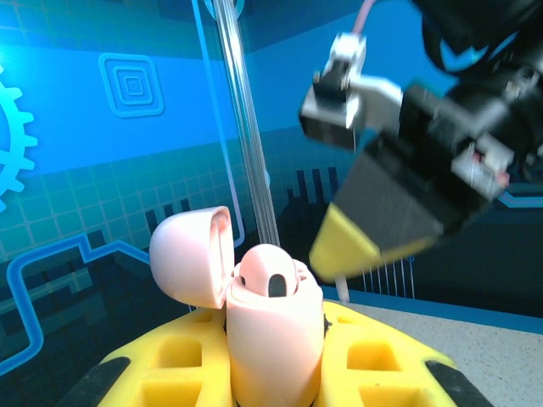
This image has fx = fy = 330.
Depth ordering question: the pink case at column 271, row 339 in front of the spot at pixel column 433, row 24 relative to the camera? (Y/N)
Y

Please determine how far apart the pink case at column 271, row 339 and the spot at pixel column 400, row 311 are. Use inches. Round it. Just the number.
27

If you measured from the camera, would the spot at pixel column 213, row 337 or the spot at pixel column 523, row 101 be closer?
spot at pixel column 213, row 337

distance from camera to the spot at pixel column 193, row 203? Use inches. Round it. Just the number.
29

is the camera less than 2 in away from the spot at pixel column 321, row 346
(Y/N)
N

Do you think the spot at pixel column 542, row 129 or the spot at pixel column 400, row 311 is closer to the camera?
spot at pixel column 542, row 129

